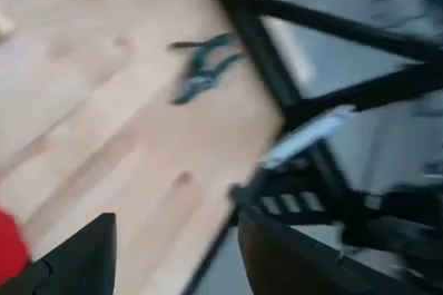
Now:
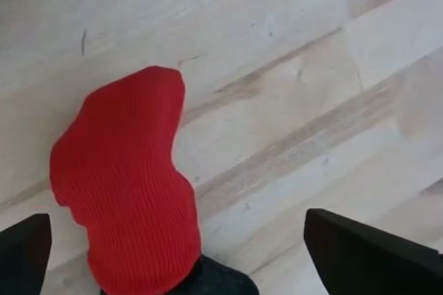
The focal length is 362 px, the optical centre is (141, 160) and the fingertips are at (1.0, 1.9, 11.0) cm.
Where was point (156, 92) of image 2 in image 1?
out of view
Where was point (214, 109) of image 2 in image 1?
[20, 165]
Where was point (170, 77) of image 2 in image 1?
out of view
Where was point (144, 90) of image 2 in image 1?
out of view
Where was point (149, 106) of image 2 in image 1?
out of view
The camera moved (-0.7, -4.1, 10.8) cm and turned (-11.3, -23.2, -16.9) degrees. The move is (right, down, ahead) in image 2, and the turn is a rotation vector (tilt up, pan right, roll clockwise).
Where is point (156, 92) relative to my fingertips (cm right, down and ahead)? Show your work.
Same point in image 1: out of view, so can't triangulate
Depth ≈ 14.3 cm
Right of the camera = (x − centre x) × depth ÷ focal length = (156 − 141) × 14.3 ÷ 362 = 0.6 cm
Down from the camera = (y − centre y) × depth ÷ focal length = (92 − 160) × 14.3 ÷ 362 = -2.7 cm
Offset = (right, down, depth) − fingertips = (0.6, -2.7, 14.3) − (1.0, 1.9, 11.0) = (-0.4, -4.6, 3.3) cm
Would the fingertips close on that exact spot? no
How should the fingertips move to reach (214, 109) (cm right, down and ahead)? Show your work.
Same point in image 1: (20, 165)
Lens distortion: small
With the camera's turn undone = (20, 165) rotated by (11.3, 23.2, 16.9) degrees = (182, 81)
Disparity in x = 182 − 214 = -32 px
Pixels from centre = 182 − 141 = 41 px
Depth = (focal length × move right − pixels from centre × move ahead) ÷ disparity = (362 × (-0.7) − 41 × 10.8) ÷ (-32) = (-253.4 − 442.8) ÷ (-32) = -696.2 ÷ (-32) = 21.8 cm
Right of the camera = (x − centre x) × depth ÷ focal length = (214 − 141) × 21.8 ÷ 362 = 4.4 cm
Down from the camera = (y − centre y) × depth ÷ focal length = (109 − 160) × 21.8 ÷ 362 = -3.1 cm
Offset = (right, down, depth) − fingertips = (4.4, -3.1, 21.8) − (1.0, 1.9, 11.0) = (3.4, -5.0, 10.8) cm
Would the fingertips close on that exact spot? no
